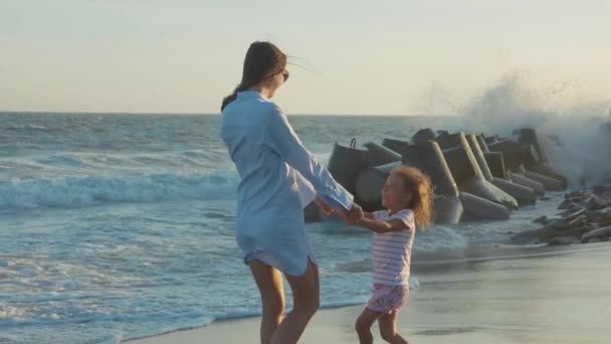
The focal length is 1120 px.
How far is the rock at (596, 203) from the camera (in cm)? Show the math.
Endpoints: (585, 201), (607, 201)
True size ≈ 34.4 cm
Size in pixels = 607 − 585 = 22 px
Depth = focal length × true size ÷ size in pixels = 1120 × 34.4 ÷ 22 = 1751.3 cm
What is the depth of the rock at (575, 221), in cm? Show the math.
Endpoints: (567, 225), (586, 216)
True size ≈ 26.0 cm
Size in pixels = √((586 − 567)² + (225 − 216)²) = 21 px
Depth = focal length × true size ÷ size in pixels = 1120 × 26.0 ÷ 21 = 1386.7 cm
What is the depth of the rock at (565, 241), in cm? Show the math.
Endpoints: (547, 242), (580, 241)
True size ≈ 36.0 cm
Size in pixels = √((580 − 547)² + (242 − 241)²) = 33 px
Depth = focal length × true size ÷ size in pixels = 1120 × 36.0 ÷ 33 = 1221.8 cm
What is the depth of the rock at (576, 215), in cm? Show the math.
Endpoints: (564, 220), (586, 209)
True size ≈ 33.5 cm
Size in pixels = √((586 − 564)² + (220 − 209)²) = 25 px
Depth = focal length × true size ÷ size in pixels = 1120 × 33.5 ÷ 25 = 1500.8 cm
